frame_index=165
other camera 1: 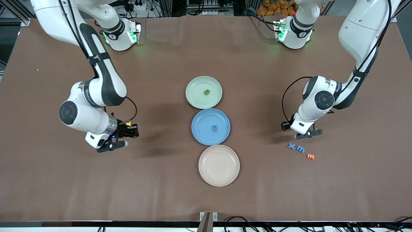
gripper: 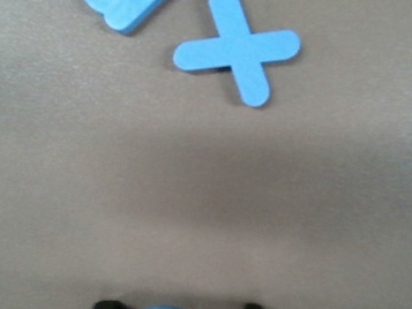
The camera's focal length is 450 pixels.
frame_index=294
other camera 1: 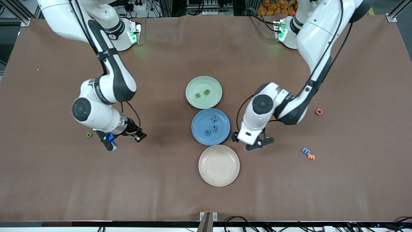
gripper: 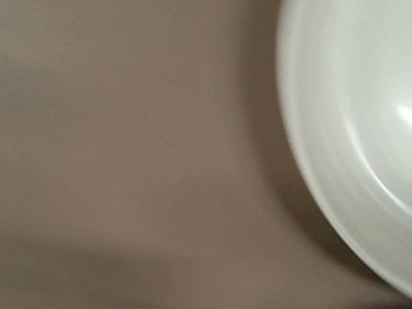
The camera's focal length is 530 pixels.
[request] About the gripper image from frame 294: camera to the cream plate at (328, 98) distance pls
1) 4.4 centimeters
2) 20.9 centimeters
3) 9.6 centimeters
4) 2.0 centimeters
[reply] 2) 20.9 centimeters
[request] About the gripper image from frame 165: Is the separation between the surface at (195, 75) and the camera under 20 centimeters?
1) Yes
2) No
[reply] 1) Yes
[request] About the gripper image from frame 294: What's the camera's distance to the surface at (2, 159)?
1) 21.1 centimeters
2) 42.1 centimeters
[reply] 1) 21.1 centimeters
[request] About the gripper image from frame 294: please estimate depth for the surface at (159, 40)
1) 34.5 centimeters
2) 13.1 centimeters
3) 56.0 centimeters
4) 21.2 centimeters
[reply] 4) 21.2 centimeters
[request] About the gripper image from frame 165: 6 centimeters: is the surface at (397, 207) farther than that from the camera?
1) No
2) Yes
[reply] 2) Yes
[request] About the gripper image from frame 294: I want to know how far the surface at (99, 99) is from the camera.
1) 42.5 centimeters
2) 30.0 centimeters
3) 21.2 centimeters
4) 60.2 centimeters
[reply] 3) 21.2 centimeters
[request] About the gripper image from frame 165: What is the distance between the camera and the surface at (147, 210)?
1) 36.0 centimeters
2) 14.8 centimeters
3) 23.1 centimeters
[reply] 2) 14.8 centimeters
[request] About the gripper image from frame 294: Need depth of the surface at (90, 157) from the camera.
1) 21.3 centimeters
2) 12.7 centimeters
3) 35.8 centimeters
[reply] 1) 21.3 centimeters
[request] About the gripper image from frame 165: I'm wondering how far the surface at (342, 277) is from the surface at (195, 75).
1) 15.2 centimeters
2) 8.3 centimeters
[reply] 2) 8.3 centimeters
